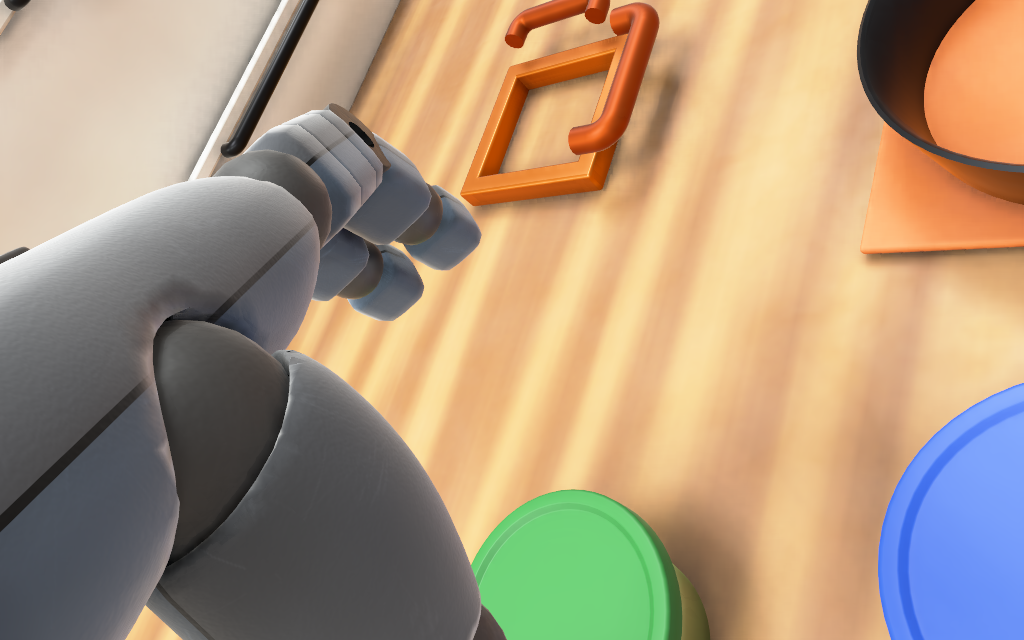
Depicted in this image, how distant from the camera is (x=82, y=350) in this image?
6.1cm

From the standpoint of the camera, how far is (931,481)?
20.4 centimetres

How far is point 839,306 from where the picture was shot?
301 millimetres

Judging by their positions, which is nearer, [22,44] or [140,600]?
[140,600]

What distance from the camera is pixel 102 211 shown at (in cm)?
50.5

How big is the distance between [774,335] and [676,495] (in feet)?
0.24

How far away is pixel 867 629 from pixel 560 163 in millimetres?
282

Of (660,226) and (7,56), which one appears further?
(7,56)

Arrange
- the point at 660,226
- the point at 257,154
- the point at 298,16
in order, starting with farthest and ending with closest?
the point at 298,16
the point at 660,226
the point at 257,154

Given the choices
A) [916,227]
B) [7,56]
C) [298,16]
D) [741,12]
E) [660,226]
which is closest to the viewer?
[916,227]

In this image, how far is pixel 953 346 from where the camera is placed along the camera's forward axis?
0.27m

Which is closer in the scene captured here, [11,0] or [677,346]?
[677,346]

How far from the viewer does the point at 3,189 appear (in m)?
0.47

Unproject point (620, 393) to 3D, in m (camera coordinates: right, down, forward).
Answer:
(0.047, 0.032, 0.346)

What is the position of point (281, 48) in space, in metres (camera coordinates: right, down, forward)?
(-0.157, -0.185, 0.545)

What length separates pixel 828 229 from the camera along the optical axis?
319 millimetres

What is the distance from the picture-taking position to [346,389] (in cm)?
8.0

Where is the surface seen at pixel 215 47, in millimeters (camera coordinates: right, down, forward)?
(-208, -191, 559)

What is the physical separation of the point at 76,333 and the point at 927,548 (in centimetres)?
20.0

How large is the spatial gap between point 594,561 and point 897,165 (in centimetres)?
18.9

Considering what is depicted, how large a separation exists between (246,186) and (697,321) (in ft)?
0.86

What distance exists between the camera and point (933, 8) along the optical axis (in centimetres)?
31.4

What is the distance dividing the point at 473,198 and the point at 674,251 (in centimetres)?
14.6
